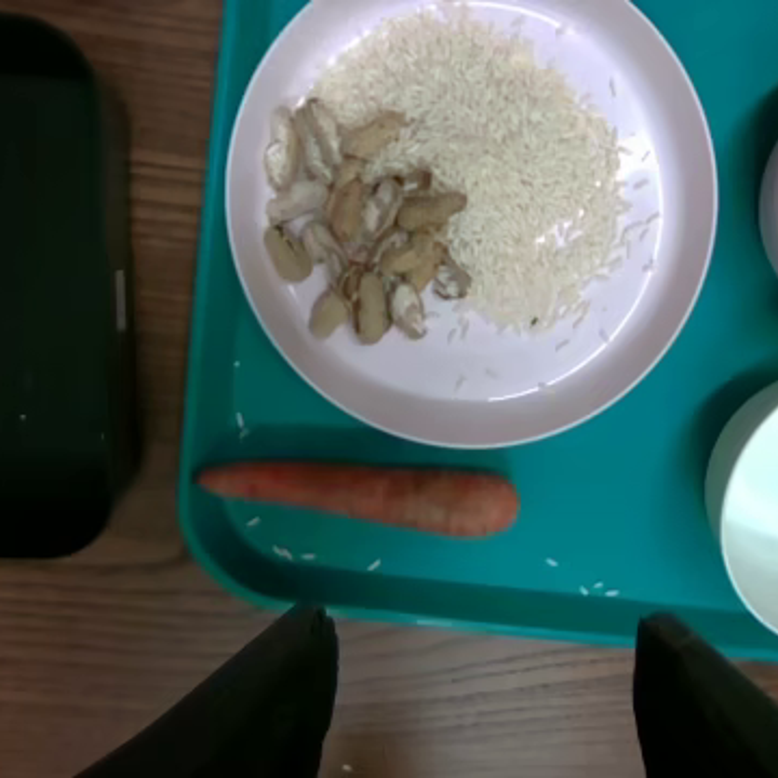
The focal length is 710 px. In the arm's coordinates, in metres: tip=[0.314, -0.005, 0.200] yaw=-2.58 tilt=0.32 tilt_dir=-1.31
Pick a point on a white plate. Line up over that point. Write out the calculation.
White plate: pixel (489, 390)
Where the gripper would land: (439, 397)
Gap right in the image ≈ 0.020 m
Gap up in the image ≈ 0.002 m
Image right, in the arm's axes = (cos(yaw), sin(yaw)) = (cos(-2.58), sin(-2.58)) = (-0.846, -0.533)
Image up, in the arm's axes = (-sin(yaw), cos(yaw)) = (0.533, -0.846)
Move = gap right × image right + gap up × image up = 0.020 × (-0.846, -0.533) + 0.002 × (0.533, -0.846) = (-0.016, -0.012) m
New position = tip + move = (0.314, -0.005) + (-0.016, -0.012) = (0.298, -0.017) m
Length of the move = √((-0.016)² + (-0.012)²) = 0.02000 m
Lined up before the move (within 0.02 m)? 0.02000 ≥ 0.02, so no
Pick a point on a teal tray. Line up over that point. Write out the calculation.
Teal tray: pixel (608, 478)
Where the gripper would land: (439, 397)
Gap right in the image ≈ 0.075 m
Gap up in the image ≈ -0.037 m
Image right, in the arm's axes = (cos(yaw), sin(yaw)) = (cos(-2.58), sin(-2.58)) = (-0.846, -0.533)
Image up, in the arm's axes = (-sin(yaw), cos(yaw)) = (0.533, -0.846)
Move = gap right × image right + gap up × image up = 0.075 × (-0.846, -0.533) + (-0.037) × (0.533, -0.846) = (-0.083, -0.009) m
New position = tip + move = (0.314, -0.005) + (-0.083, -0.009) = (0.231, -0.014) m
Length of the move = √((-0.083)² + (-0.009)²) = 0.083 m
Lined up before the move (within 0.02 m)? 0.083 ≥ 0.02, so no
